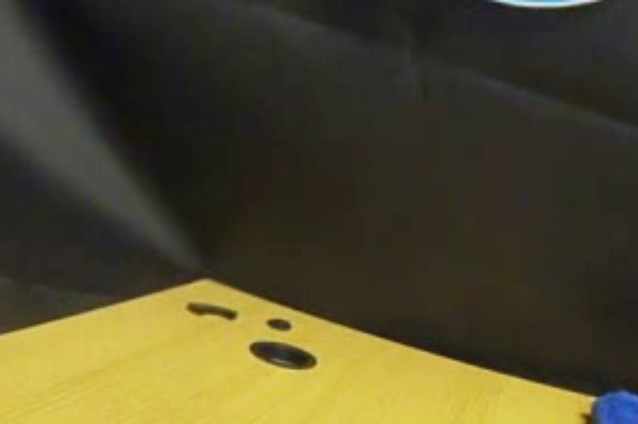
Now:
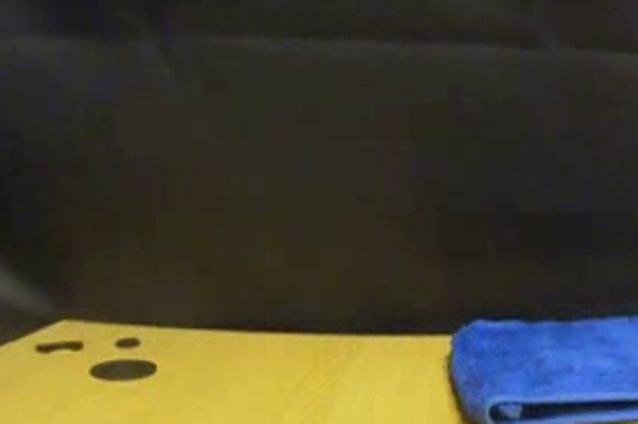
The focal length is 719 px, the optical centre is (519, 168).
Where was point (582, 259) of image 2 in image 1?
out of view
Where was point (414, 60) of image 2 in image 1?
out of view
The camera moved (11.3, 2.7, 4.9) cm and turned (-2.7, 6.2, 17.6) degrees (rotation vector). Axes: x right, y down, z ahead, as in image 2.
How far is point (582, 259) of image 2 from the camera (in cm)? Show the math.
In image 1: out of view, so can't triangulate
Depth: about 61.0 cm
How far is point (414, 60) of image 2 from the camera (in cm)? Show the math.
In image 1: out of view, so can't triangulate
Depth: about 55.9 cm
